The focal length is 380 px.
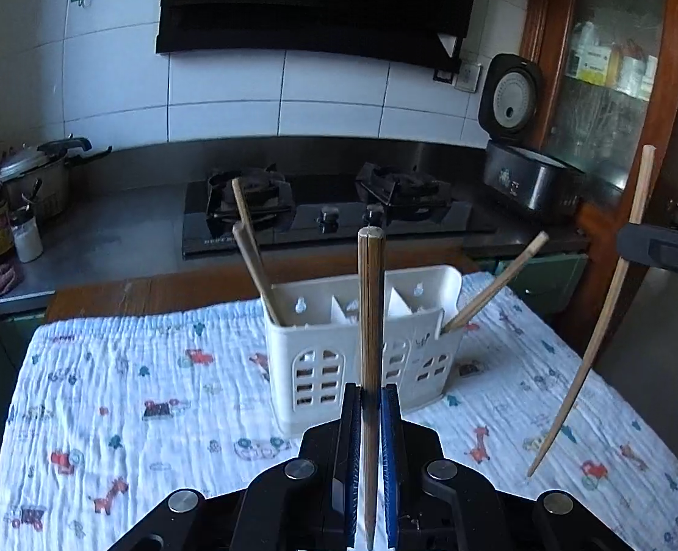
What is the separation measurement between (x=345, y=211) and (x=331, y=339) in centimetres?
64.0

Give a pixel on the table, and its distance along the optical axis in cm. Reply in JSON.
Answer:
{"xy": [124, 407], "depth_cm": 35.2}

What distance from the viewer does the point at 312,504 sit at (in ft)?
0.22

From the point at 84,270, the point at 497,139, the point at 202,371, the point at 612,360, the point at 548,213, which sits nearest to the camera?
the point at 202,371

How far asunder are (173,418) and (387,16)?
1064 millimetres

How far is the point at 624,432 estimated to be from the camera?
348mm

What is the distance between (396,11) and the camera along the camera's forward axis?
0.87 m

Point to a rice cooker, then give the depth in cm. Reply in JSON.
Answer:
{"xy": [527, 175], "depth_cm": 94.7}

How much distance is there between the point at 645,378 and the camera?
4.183 feet

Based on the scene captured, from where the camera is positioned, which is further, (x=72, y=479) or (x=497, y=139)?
(x=497, y=139)

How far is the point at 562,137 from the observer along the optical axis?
110.2 cm

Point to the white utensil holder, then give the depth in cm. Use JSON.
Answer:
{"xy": [319, 339], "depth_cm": 28.8}

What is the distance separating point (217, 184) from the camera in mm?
858

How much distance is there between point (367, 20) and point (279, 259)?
762 mm

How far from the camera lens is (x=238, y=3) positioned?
0.74 meters

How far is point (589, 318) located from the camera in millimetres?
1024

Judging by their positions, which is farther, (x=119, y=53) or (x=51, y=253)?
(x=119, y=53)

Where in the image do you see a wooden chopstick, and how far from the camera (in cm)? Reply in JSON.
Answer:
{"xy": [370, 327], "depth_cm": 10.8}

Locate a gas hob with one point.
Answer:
[332, 205]

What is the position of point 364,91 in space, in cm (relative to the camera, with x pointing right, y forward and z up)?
(6.9, 106.8, 56.9)

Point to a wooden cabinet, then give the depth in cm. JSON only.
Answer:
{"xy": [613, 58], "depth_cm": 82.6}

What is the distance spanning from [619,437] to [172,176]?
116.0 cm

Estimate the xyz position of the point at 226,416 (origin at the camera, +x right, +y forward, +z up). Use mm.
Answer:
(-120, 362, -145)
